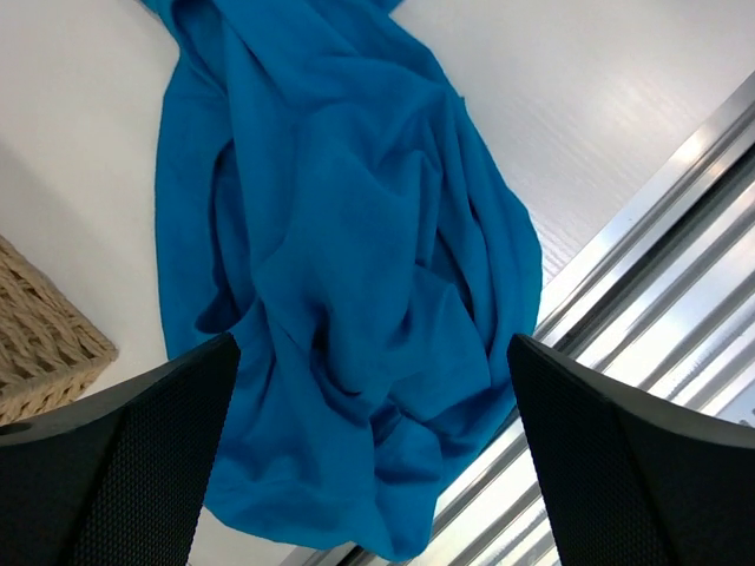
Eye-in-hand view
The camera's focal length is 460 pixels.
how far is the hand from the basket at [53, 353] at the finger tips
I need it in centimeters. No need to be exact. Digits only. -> 23
